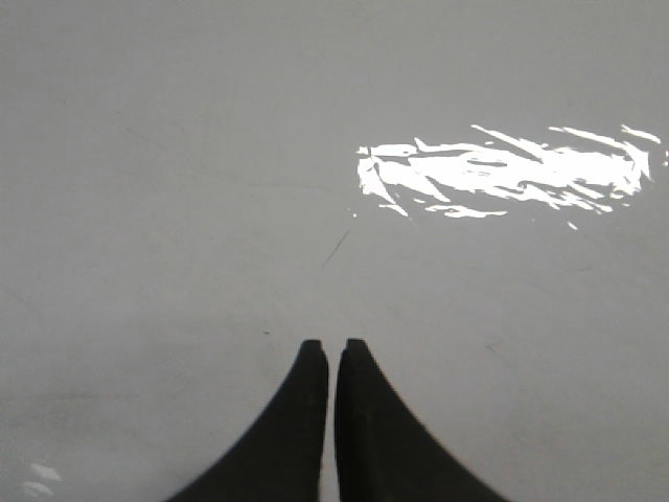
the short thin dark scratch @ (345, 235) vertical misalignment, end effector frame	0.3 centimeters up
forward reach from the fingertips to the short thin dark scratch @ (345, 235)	8.1 centimeters
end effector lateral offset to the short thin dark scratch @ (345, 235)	0.5 centimeters to the right
